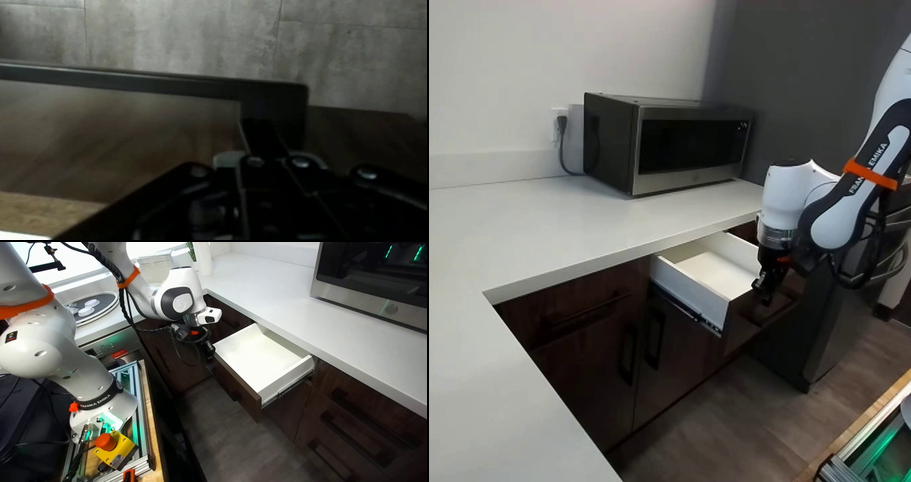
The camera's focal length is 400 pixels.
distance between pixel x=279, y=51 and the dark bar handle located at x=112, y=77 = 0.77 m
the dark bar handle located at x=112, y=77 z distance from camera = 0.21 m
z offset pixel x=279, y=51 from pixel x=190, y=145 = 0.73 m
pixel x=421, y=104 depth from viewpoint = 0.96 m
pixel x=38, y=215 depth estimate = 0.15 m
measured depth of pixel x=83, y=171 = 0.17 m
